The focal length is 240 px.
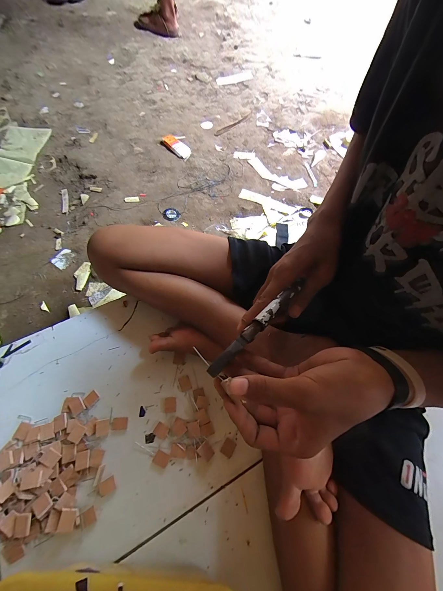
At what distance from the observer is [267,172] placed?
2.845ft

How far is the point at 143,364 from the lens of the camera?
455mm

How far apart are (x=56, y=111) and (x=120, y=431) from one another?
50.97 inches

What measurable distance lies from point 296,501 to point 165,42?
1.903 metres

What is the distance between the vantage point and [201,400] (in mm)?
423

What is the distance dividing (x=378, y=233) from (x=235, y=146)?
0.876m

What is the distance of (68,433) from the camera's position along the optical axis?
15.28 inches

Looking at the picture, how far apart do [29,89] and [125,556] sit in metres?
1.735

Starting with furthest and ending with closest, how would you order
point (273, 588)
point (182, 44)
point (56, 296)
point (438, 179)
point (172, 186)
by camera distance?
1. point (182, 44)
2. point (172, 186)
3. point (56, 296)
4. point (273, 588)
5. point (438, 179)

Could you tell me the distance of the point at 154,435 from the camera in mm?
403

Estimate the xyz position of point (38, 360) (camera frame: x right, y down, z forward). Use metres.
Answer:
(-0.348, 0.123, 0.450)

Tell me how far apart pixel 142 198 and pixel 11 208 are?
46.8cm

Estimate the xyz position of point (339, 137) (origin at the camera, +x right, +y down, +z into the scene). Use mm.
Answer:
(463, -616, 928)

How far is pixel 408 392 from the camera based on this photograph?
0.192 metres

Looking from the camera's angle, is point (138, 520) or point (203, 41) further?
point (203, 41)

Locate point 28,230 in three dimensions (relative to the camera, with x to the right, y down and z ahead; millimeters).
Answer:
(-635, -214, 782)

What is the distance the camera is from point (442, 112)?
0.651ft

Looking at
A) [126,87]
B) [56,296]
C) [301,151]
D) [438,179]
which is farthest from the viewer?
[126,87]

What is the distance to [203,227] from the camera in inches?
29.35

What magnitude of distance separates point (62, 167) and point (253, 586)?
1219mm

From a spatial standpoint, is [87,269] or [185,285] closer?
[185,285]

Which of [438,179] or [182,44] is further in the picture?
[182,44]

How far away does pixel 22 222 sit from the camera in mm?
799
